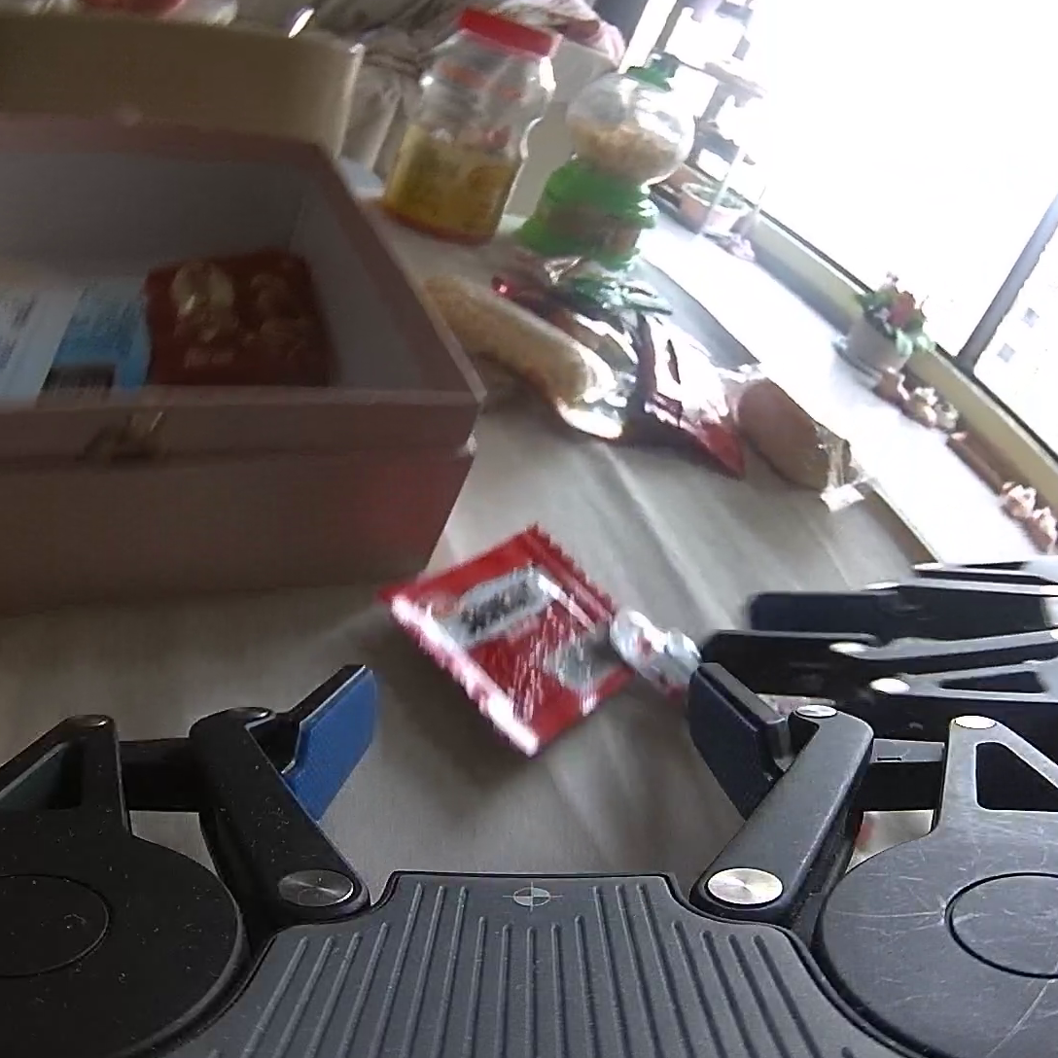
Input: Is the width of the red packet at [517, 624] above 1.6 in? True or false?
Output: true
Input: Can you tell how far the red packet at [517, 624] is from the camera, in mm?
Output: 213 mm
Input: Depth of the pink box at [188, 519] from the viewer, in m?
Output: 0.161 m
